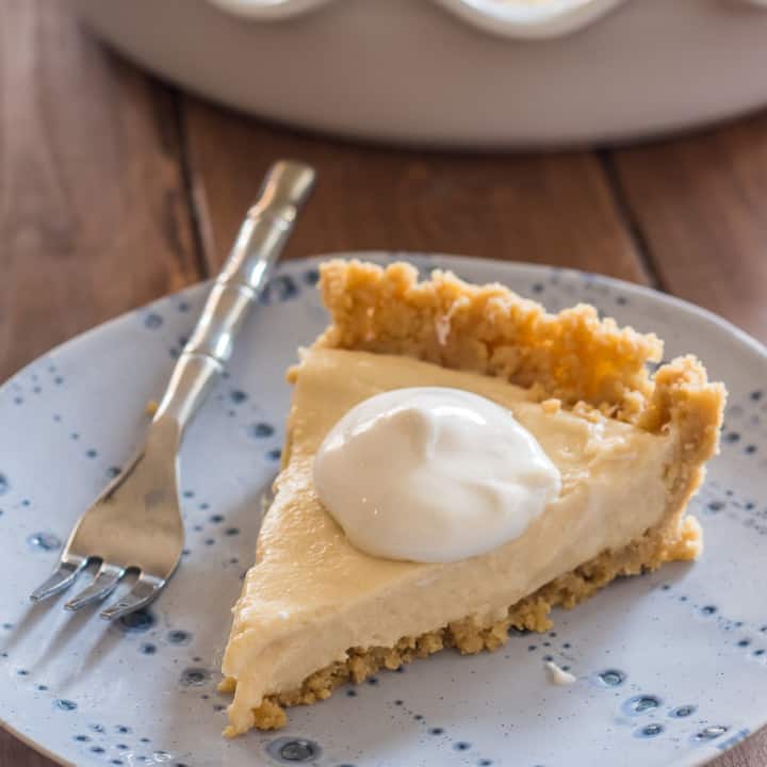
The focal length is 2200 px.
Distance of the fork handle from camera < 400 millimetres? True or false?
false

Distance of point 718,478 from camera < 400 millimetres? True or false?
false

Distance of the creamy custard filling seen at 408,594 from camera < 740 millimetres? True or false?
true

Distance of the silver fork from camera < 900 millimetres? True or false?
true

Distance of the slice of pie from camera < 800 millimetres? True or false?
true

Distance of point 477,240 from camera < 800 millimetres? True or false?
true

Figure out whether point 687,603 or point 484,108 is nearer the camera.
point 687,603

